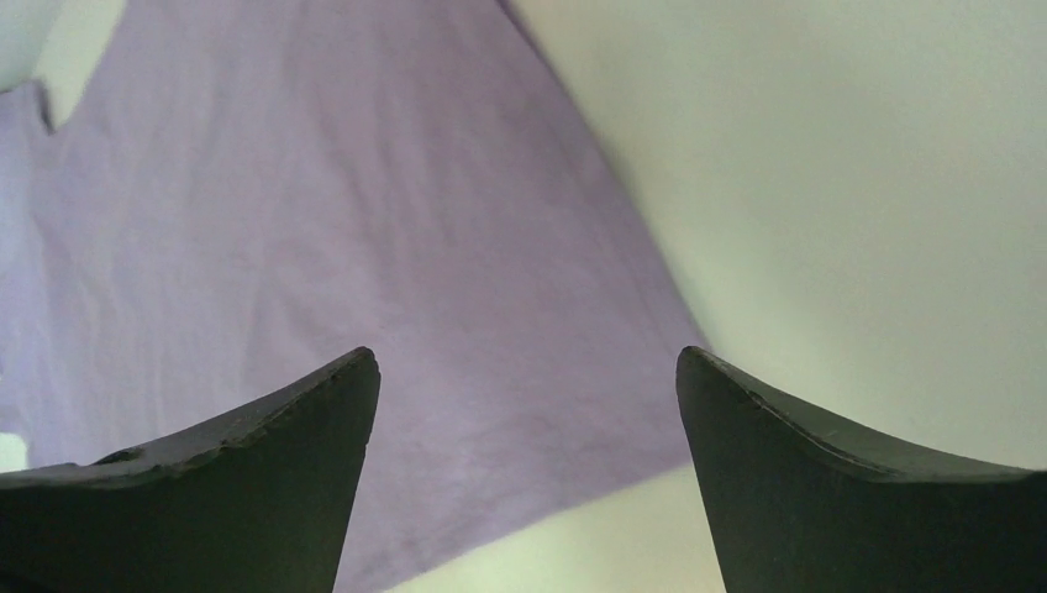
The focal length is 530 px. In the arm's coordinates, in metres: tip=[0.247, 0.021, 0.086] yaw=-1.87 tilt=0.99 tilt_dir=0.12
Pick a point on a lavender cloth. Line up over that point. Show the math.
Lavender cloth: pixel (321, 184)
Going straight down, the gripper lands at: (631, 337)
Error right in the picture ~ -0.185 m
Error up in the picture ~ 0.081 m
Picture right, in the arm's axes = (cos(yaw), sin(yaw)) = (cos(-1.87), sin(-1.87)) = (-0.295, -0.956)
Picture up, in the arm's axes = (-sin(yaw), cos(yaw)) = (0.956, -0.295)
Move = error right * picture right + error up * picture up = -0.185 * (-0.295, -0.956) + 0.081 * (0.956, -0.295) = (0.132, 0.153) m
Target = tip + move = (0.247, 0.021) + (0.132, 0.153) = (0.379, 0.174) m
Length of the move = sqrt(0.132**2 + 0.153**2) = 0.202 m
Lined up to begin with (within 0.02 m)? 0.202 >= 0.02, so no
